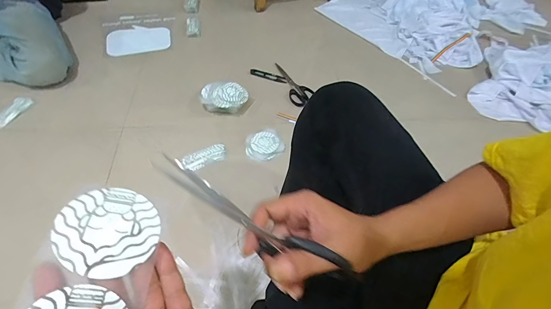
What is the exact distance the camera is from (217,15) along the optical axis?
45.82 inches

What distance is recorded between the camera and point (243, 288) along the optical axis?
57.4 centimetres

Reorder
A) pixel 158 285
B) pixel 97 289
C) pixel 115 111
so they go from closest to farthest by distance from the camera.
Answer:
pixel 97 289
pixel 158 285
pixel 115 111

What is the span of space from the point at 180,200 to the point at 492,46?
1099mm

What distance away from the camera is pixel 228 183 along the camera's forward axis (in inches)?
28.08

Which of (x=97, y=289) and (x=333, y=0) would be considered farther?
(x=333, y=0)

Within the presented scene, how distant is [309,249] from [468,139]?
2.475 feet

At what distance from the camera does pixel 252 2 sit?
3.909 feet

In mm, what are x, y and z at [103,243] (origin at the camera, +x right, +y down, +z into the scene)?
(-122, 63, 220)

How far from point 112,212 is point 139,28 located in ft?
3.34

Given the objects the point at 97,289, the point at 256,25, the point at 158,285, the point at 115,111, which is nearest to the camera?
the point at 97,289

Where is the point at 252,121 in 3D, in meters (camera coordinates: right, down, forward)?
(-0.063, -0.090, 0.833)

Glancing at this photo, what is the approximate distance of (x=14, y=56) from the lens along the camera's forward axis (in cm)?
79.3

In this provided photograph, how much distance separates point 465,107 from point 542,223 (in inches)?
28.34

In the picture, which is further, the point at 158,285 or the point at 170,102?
the point at 170,102

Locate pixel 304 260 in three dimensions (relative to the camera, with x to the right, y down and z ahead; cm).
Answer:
(2.4, 8.9, 25.9)

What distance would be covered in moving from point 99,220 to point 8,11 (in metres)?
1.01

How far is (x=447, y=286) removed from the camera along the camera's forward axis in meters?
0.39

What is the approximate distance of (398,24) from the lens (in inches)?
43.09

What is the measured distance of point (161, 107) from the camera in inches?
34.09

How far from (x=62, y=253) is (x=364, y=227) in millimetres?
251

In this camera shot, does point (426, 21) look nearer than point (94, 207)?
No

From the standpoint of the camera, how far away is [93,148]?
795 mm
